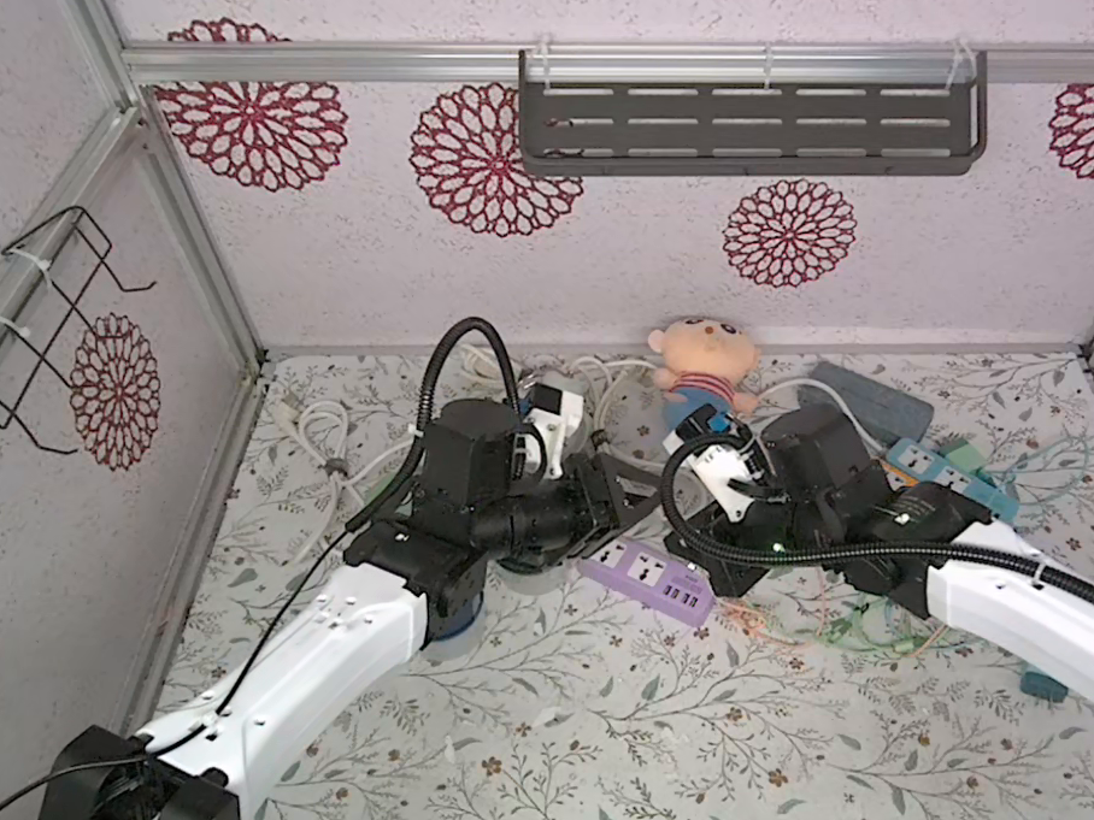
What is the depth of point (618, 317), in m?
1.25
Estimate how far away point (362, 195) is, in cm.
108.8
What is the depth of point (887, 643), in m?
0.95
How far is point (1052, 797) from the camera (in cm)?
86.4
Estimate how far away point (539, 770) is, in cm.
87.7
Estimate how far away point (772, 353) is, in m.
1.25
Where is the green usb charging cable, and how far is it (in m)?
(841, 635), 0.965 m
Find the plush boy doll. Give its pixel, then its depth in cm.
(712, 354), 112.6 cm
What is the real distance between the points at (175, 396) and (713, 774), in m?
0.78
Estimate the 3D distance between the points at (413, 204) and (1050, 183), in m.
0.78
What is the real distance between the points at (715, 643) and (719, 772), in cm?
14.0
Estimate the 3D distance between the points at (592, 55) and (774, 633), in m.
0.64
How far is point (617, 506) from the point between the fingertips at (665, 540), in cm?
10.6
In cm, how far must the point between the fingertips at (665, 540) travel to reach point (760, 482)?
12.9
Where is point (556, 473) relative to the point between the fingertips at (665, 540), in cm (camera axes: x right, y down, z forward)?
-9.1, -6.3, -7.8
